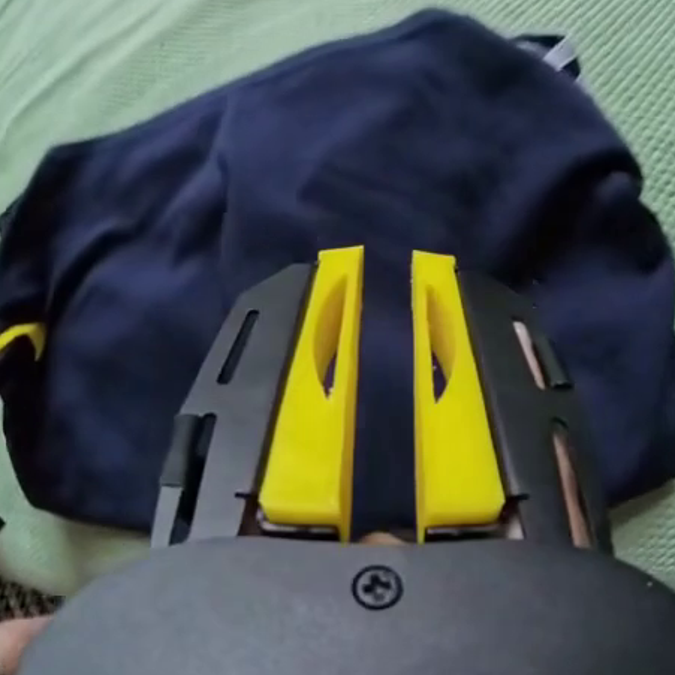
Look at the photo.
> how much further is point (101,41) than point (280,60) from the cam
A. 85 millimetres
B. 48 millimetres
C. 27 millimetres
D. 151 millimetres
A
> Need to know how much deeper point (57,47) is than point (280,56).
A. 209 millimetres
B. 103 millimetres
B
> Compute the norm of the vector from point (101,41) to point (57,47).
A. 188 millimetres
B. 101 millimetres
B
